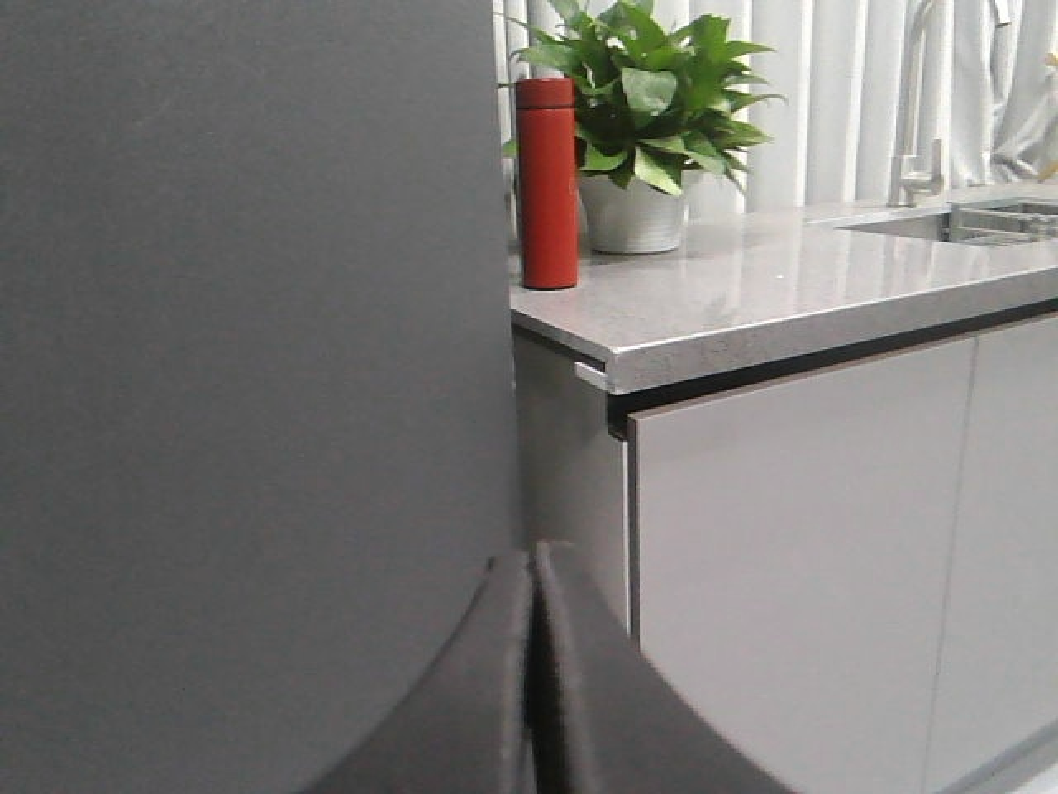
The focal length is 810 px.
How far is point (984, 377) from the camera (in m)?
0.988
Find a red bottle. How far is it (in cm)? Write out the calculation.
Position in the image: (541, 100)
Opposite edges: (520, 184), (576, 182)
Apparent size = √((576 - 520)² + (184 - 182)²) = 56 px
Physical size ≈ 6.5 cm
Depth = focal length × physical size / apparent size = 810 × 6.5 / 56 = 94.0 cm
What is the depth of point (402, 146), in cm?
57.0
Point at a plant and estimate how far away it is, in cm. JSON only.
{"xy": [658, 95], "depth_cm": 98.6}
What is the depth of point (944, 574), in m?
1.060
